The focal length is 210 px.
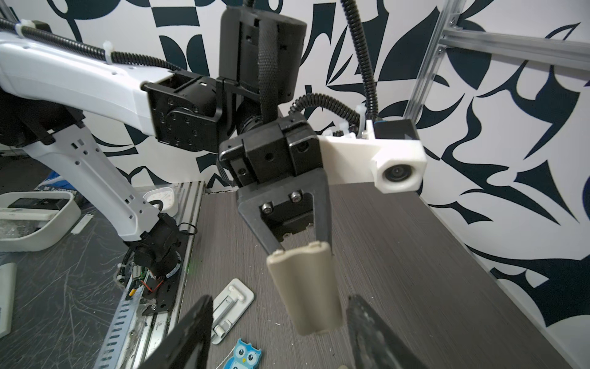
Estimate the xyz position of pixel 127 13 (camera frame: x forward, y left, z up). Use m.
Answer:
(0.471, 0.351, 0.372)

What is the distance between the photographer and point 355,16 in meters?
0.133

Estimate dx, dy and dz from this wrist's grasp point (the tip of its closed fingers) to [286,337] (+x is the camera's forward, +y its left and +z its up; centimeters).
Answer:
(30.7, -1.1, -22.4)

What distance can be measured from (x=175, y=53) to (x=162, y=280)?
523mm

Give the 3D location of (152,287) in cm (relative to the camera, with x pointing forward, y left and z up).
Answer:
(45.9, 28.6, -20.9)

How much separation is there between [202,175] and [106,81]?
55.8 cm

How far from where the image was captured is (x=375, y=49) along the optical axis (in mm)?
591

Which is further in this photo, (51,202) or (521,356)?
(51,202)

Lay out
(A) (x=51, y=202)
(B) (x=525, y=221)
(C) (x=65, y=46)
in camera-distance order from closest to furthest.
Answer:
(C) (x=65, y=46) → (B) (x=525, y=221) → (A) (x=51, y=202)

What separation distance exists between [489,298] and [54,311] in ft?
3.074

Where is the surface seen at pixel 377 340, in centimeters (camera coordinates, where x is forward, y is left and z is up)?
(6.6, -3.1, -4.6)

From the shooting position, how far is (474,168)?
0.538 m

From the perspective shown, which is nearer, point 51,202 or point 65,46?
point 65,46

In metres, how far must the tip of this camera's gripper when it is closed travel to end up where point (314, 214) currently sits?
0.054

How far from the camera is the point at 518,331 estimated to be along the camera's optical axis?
40.4 cm

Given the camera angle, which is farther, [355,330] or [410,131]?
[410,131]

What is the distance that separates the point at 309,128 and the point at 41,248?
0.796 m

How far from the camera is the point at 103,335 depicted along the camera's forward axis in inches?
15.88

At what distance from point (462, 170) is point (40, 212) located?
115.1 cm

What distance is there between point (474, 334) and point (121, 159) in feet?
3.291

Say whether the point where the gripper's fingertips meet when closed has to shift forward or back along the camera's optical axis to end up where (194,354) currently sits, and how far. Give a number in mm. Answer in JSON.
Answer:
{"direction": "back", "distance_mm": 21}

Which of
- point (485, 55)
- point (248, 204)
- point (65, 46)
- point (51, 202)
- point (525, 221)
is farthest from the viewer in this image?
point (51, 202)

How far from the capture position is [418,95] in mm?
667

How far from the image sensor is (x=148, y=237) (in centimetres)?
39.2

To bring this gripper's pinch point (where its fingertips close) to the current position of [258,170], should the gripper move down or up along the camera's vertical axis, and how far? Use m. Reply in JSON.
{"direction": "up", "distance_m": 0.061}

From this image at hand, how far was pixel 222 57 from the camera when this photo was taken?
181 millimetres

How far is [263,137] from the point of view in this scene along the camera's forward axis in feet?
0.448
